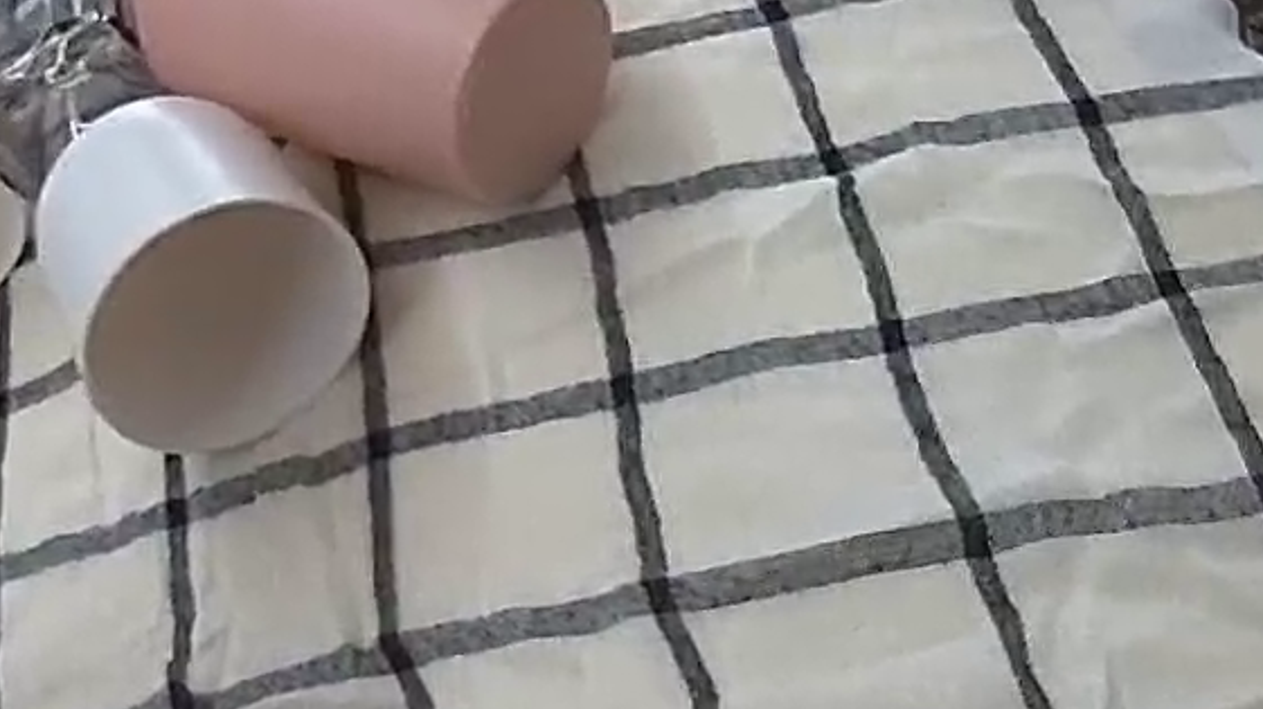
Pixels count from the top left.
Would you need to subtract from the pink cup at 359,21's x-coordinate to reach the centre's x?
1) yes 2) no
2
When a scanner sweeps this picture from top to bottom, does it reach the white cup at 210,295 later than the pink cup at 359,21?
1) no 2) yes
2
To drag the pink cup at 359,21 away from the centre of the photo, which way should it be pulled, right or left?
1) left 2) right
1
After mirroring the image left-to-right, which would appear higher, the pink cup at 359,21 or the white cup at 210,295?
1) the white cup 2) the pink cup
2
